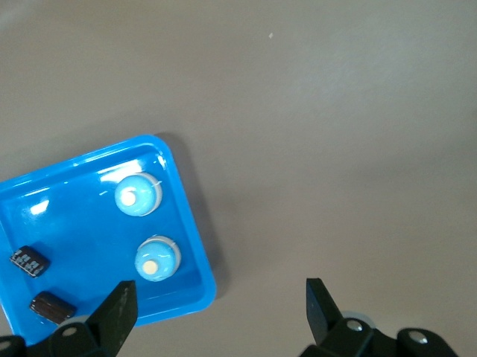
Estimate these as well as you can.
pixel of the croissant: no croissant visible
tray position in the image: x=75, y=224
